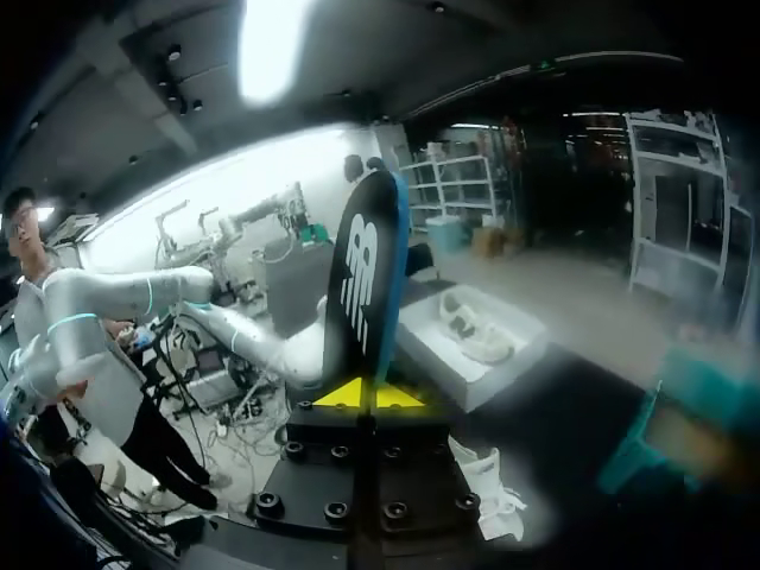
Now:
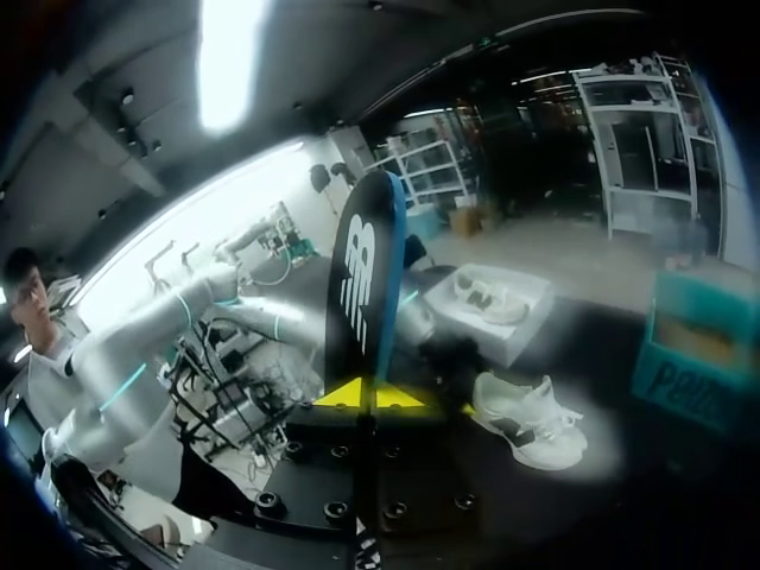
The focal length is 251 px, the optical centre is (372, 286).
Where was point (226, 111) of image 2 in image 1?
[266, 84]
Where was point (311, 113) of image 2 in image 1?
[357, 103]
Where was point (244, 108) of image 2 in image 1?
[285, 85]
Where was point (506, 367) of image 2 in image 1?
[465, 412]
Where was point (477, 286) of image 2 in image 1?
[463, 313]
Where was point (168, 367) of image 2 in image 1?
[158, 320]
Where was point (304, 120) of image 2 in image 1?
[349, 108]
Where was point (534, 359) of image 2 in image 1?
[500, 410]
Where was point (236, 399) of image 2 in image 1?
[214, 367]
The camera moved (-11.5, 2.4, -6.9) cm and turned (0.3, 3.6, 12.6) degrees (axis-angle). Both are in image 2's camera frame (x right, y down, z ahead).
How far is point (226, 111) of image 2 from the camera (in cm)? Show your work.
Same point in image 1: (266, 84)
Lens distortion: too large to triangulate
Estimated depth ≈ 248.2 cm
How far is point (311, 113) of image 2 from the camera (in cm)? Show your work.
Same point in image 1: (357, 103)
Lens distortion: too large to triangulate
Estimated depth ≈ 411.8 cm
